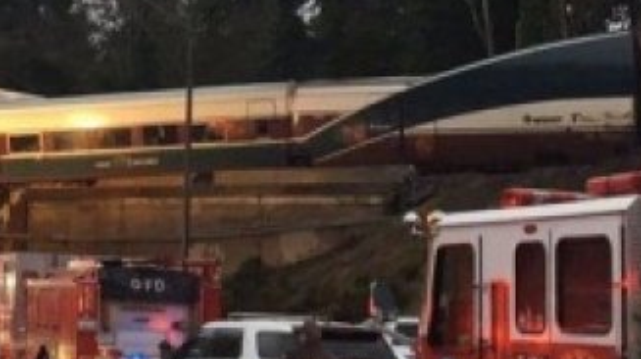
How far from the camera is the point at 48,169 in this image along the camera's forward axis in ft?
150

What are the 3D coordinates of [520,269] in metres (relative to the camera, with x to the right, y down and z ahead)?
(1.40, 0.64, 10.69)

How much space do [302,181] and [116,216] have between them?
7700 millimetres

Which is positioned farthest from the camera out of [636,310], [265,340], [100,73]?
[100,73]

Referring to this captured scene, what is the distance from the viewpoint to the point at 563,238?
1020cm

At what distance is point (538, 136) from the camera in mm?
37979

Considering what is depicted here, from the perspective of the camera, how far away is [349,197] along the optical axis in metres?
42.9

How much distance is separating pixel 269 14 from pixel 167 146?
31.1m

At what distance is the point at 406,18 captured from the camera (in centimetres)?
6240

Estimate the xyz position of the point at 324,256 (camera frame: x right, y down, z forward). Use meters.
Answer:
(0.10, 2.09, 40.99)

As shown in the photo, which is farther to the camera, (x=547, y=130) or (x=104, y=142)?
(x=104, y=142)

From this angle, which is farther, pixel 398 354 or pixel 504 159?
pixel 504 159

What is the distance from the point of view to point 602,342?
9.67 meters

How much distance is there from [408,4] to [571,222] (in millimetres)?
53581

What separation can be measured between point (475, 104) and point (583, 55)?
3.28m

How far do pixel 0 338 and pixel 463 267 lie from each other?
1723 cm

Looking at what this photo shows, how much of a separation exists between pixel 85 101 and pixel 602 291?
36.7m

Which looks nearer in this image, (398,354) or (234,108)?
(398,354)

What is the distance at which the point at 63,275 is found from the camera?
24416 millimetres

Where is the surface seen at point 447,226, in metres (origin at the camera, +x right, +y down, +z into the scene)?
(0.97, 0.36, 11.61)

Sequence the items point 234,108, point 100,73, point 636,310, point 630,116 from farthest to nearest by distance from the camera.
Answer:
point 100,73 > point 234,108 > point 630,116 > point 636,310

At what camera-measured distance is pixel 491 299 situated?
10947 mm

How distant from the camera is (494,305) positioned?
35.8 ft
